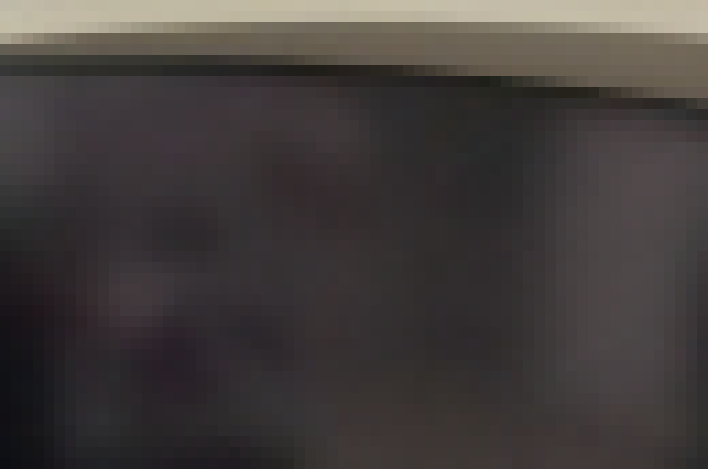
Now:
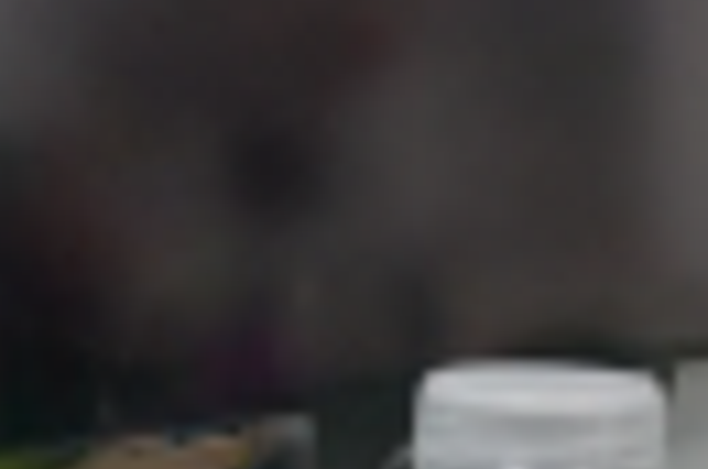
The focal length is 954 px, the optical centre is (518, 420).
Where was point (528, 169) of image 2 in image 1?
out of view
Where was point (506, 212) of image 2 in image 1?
out of view
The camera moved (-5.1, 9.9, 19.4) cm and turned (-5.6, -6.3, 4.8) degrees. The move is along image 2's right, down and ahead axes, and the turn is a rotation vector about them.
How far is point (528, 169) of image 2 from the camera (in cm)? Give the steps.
In image 1: out of view, so can't triangulate
Depth by eye ≈ 31.4 cm
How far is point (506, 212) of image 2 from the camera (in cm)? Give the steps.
In image 1: out of view, so can't triangulate
Depth by eye ≈ 31.7 cm
